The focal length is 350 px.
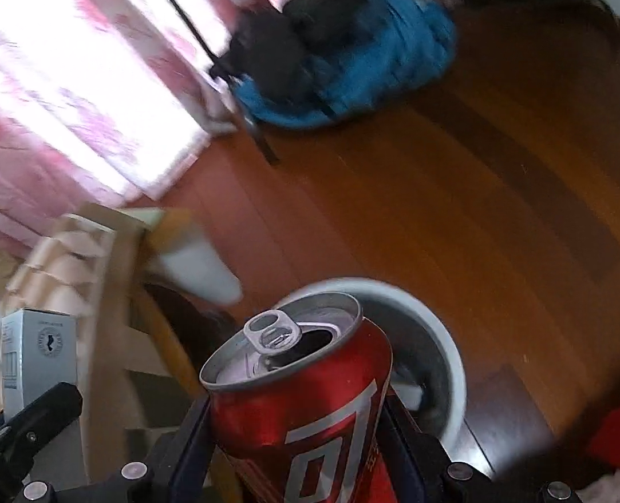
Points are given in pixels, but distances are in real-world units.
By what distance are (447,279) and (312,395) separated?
0.602m

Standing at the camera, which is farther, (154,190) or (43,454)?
(154,190)

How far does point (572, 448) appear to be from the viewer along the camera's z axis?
0.403m

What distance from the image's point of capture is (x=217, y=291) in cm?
70.7

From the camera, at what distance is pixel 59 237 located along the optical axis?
39.6 centimetres

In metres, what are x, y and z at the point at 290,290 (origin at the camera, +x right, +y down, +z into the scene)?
(-0.041, 0.081, 0.739)

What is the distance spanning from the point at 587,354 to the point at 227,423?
2.128ft

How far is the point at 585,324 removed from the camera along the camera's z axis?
0.489m

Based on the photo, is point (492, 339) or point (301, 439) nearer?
point (301, 439)

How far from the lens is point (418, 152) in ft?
2.580

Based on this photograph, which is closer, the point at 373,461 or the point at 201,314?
the point at 373,461

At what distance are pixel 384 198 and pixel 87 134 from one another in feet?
2.601

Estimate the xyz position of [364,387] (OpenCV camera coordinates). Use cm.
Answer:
(1.5, 3.6, 8.9)

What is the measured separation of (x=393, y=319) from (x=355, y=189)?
0.448 meters

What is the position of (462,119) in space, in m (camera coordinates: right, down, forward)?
(0.377, -0.342, 0.786)

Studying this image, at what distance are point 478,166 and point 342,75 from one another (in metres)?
0.366

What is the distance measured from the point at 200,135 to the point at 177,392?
87.9 centimetres

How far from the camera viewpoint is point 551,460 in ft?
1.344

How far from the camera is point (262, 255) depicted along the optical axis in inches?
31.83

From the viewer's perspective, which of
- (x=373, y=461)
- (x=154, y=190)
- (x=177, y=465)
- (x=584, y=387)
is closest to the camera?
(x=177, y=465)

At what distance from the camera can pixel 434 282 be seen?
2.085ft

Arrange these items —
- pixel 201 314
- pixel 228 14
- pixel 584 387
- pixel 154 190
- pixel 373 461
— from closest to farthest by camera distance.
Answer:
pixel 373 461 → pixel 584 387 → pixel 201 314 → pixel 228 14 → pixel 154 190

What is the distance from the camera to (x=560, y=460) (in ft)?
1.320
